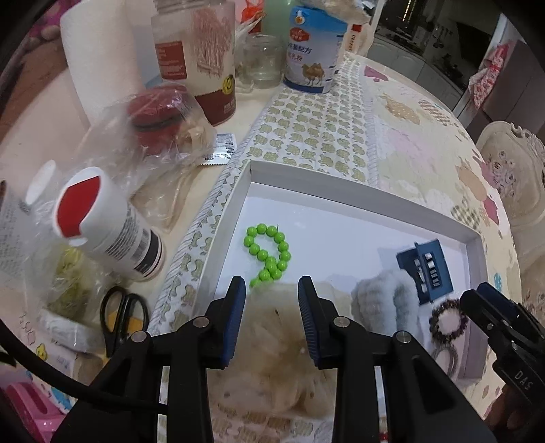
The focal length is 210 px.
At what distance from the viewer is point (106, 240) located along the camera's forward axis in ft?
0.330

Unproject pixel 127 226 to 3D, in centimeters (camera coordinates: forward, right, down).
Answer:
(11.7, -9.8, -0.2)

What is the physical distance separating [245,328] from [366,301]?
95 mm

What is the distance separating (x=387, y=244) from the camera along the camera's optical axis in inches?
8.00

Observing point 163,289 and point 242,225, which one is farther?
point 242,225

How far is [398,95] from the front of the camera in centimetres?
40.4

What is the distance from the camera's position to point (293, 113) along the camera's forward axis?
0.963ft

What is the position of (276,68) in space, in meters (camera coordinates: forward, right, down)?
(0.314, 0.007, -0.305)

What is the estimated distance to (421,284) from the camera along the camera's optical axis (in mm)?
166

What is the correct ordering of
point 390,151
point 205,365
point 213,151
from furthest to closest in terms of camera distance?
point 390,151
point 213,151
point 205,365

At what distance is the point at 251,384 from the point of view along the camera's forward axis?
111 mm

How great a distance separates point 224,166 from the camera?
0.239 m

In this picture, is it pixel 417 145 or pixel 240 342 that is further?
pixel 417 145

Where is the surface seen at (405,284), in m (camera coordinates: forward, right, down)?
(0.135, 0.103, 0.043)

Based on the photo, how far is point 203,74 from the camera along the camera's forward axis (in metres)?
0.192

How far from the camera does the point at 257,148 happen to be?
250 millimetres

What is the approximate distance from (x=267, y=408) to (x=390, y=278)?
0.420 feet

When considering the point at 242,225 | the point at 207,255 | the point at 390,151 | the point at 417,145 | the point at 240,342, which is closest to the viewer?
the point at 240,342

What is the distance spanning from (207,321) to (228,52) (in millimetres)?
281

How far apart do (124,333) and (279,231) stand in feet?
0.596

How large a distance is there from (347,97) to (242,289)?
409 mm

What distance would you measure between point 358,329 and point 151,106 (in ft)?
0.778

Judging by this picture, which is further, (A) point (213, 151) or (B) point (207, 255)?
(A) point (213, 151)
